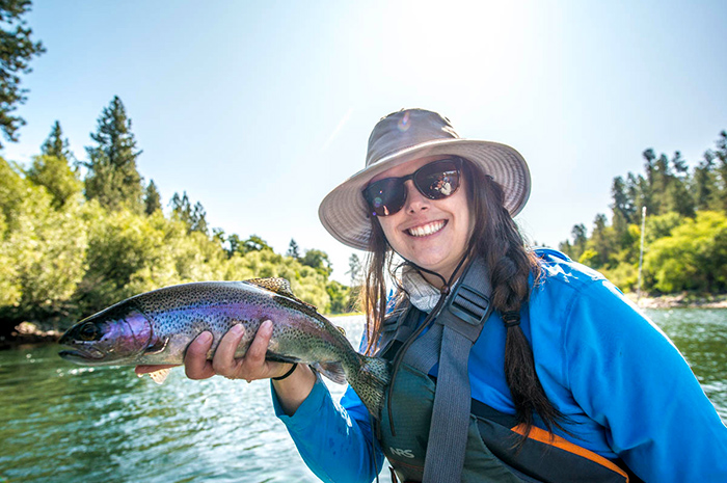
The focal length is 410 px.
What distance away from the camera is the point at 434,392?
2039 mm

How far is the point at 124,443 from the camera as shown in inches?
317

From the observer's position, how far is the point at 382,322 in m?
2.86

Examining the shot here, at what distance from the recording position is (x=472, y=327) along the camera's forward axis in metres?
2.09

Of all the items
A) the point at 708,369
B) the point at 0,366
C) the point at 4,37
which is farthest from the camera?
the point at 4,37

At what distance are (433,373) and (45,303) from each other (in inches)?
1415

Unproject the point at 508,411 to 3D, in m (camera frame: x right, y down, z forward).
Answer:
(0.70, 0.83, 2.00)

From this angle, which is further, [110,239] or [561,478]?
[110,239]

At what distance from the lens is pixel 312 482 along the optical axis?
20.7 feet

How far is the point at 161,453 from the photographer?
7.46 m

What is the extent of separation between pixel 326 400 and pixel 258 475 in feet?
16.9

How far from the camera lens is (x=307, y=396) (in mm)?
2428

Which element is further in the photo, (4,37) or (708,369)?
(4,37)

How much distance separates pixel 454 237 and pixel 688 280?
83834 mm

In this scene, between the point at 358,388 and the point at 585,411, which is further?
the point at 358,388

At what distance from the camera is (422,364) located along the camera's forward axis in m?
2.14

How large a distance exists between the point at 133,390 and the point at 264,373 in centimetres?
1342

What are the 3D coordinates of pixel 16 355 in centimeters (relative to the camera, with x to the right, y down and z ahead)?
(-1858, 611, 2200)

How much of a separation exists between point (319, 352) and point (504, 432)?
3.48 ft

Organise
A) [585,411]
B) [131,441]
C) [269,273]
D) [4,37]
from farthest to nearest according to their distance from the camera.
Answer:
[269,273] → [4,37] → [131,441] → [585,411]

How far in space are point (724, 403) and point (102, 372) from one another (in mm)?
20937

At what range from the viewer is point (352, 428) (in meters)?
2.61

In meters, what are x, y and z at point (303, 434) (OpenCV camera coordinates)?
(-0.35, 1.12, 2.39)
